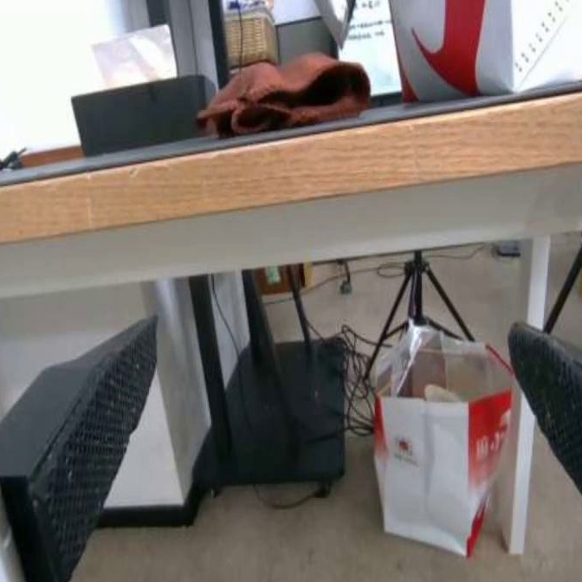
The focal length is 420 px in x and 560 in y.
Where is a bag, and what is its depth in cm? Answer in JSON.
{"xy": [446, 459], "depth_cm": 90.6}
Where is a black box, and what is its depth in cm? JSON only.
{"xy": [154, 113], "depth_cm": 71.2}
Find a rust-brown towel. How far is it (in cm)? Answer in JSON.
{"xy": [319, 88], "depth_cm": 29.1}
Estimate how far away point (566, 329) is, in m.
1.639
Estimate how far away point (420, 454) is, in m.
0.932
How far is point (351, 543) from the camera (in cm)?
100.2
